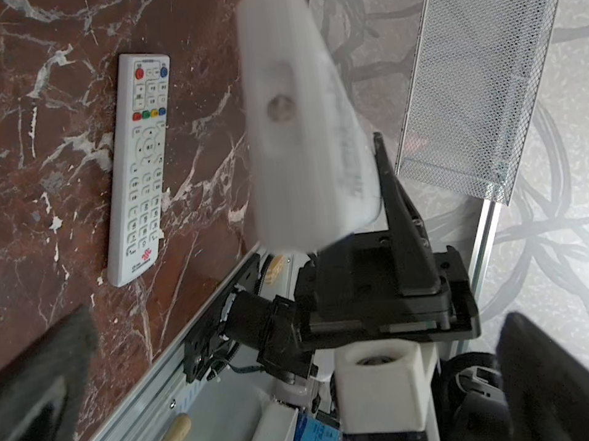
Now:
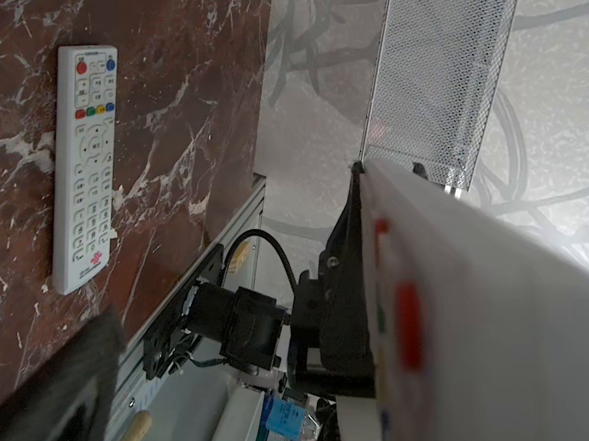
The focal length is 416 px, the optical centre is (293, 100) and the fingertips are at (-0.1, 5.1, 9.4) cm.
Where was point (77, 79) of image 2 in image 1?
[135, 84]
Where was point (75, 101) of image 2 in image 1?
[133, 104]
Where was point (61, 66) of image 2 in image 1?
[121, 71]
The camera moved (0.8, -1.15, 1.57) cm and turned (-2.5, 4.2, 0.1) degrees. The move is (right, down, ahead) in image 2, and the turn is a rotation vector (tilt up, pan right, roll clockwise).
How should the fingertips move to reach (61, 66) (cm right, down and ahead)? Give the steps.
Same point in image 1: (121, 71)
Lens distortion: small
Without the rotation = (121, 71) rotated by (2.5, -4.2, -0.1) degrees = (83, 52)
Disparity in x = 83 - 61 = 22 px
Pixels from centre = 83 - 293 = -210 px
Depth = (focal length * move right - pixels from centre * move ahead) / disparity = (416 * 0.8 - (-210) * 1.57) / 22 = (332.8 - (-329.7)) / 22 = 662.5 / 22 = 30.1 cm
Right of the camera: about -16.8 cm
Down from the camera: about -2.3 cm
From the fingertips = (right, down, depth) - fingertips = (-16.8, -2.3, 30.1) - (-0.1, 5.1, 9.4) = (-16.7, -7.4, 20.7) cm
If I closed now, would that point be between the fingertips? no
